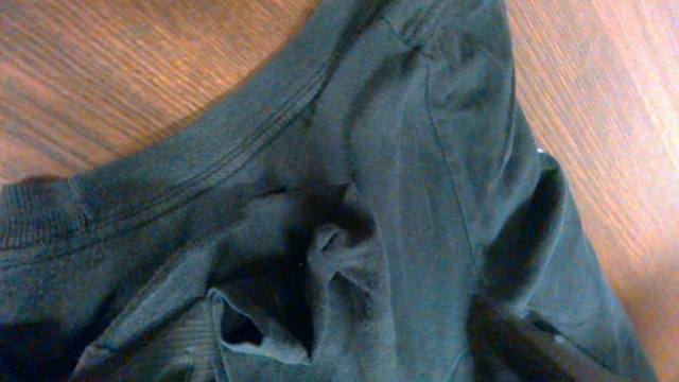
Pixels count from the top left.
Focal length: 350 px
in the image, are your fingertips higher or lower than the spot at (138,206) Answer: lower
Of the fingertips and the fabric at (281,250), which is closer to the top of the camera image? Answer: the fabric at (281,250)
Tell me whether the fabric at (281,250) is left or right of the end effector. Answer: left
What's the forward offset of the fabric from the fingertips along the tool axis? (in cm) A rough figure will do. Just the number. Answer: 5
